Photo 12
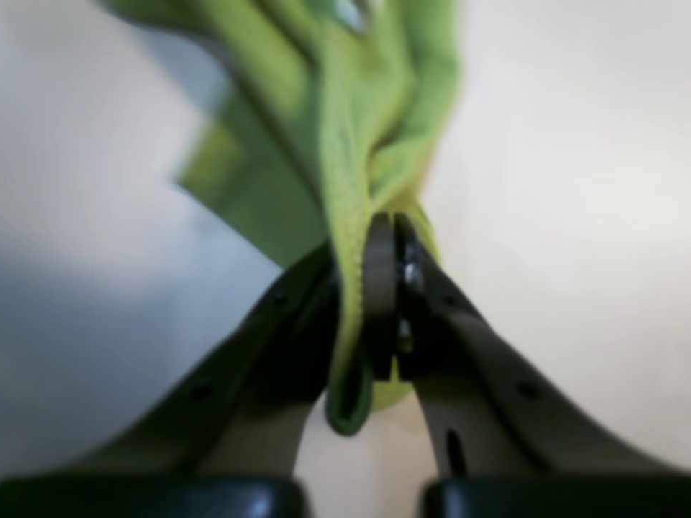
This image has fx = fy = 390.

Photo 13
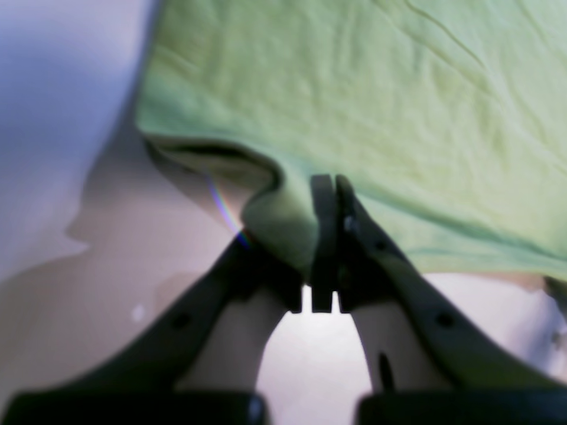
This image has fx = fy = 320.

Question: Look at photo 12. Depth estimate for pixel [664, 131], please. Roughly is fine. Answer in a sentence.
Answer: That's 6 in.

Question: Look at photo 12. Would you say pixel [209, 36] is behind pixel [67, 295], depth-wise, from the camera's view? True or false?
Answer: False.

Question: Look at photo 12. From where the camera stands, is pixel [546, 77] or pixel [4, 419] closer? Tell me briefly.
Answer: Pixel [546, 77].

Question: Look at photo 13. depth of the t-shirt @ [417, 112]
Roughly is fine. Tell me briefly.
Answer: Depth: 9 in.

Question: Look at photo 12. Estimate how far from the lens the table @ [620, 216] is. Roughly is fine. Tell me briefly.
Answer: About 6 in.

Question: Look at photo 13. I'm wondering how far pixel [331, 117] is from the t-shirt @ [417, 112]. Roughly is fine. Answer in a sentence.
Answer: They're about 3 in apart.

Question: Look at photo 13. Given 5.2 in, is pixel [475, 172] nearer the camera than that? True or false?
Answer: False.

